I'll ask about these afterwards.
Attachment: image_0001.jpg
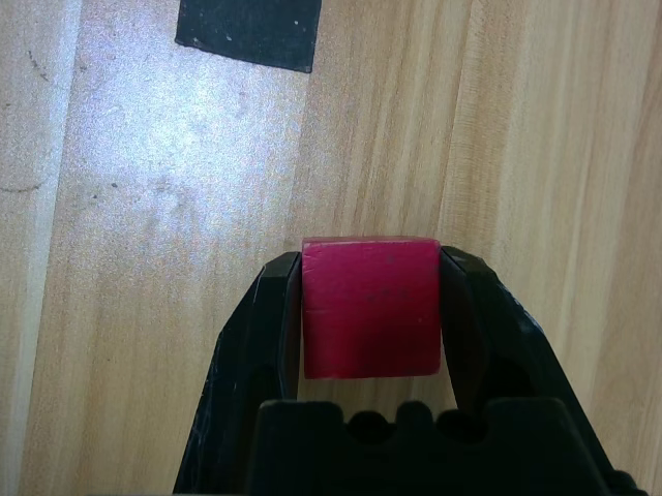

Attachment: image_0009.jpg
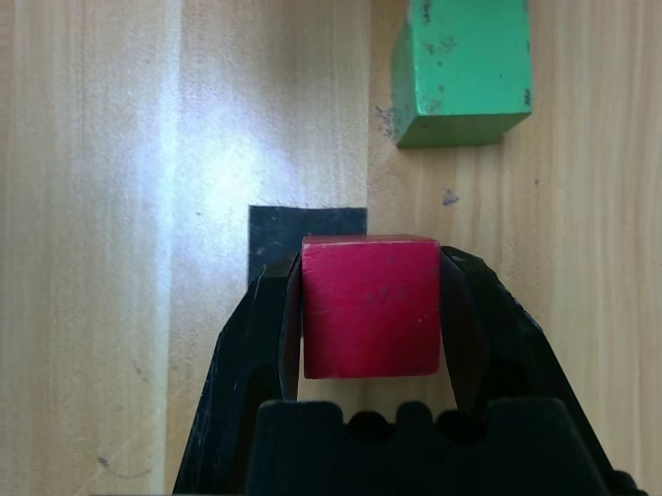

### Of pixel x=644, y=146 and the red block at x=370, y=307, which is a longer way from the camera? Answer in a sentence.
Of pixel x=644, y=146 and the red block at x=370, y=307, the one with the larger depth is pixel x=644, y=146.

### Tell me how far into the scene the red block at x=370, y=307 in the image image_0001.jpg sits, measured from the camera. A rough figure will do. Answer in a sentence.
Relative to the camera, the red block at x=370, y=307 in the image image_0001.jpg sits at a depth of 0.11 m.

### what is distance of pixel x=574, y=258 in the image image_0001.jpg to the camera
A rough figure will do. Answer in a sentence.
From where the picture was taken, pixel x=574, y=258 in the image image_0001.jpg is about 0.16 m away.

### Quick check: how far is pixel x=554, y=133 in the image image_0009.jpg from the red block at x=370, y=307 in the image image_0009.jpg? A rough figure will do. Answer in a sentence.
Between pixel x=554, y=133 in the image image_0009.jpg and the red block at x=370, y=307 in the image image_0009.jpg, the distance is 0.12 m.

